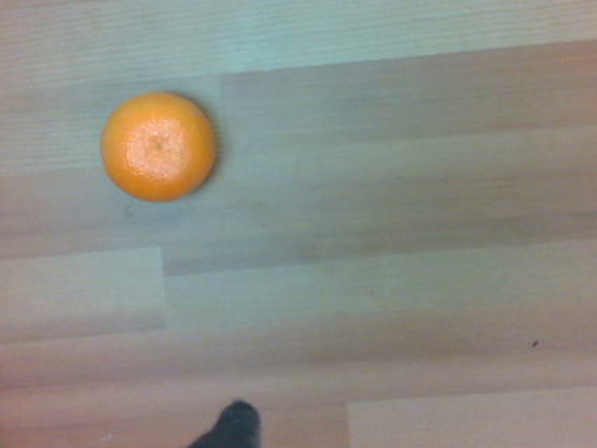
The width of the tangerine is 2.2 inches.
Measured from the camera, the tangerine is 15.7 inches away.
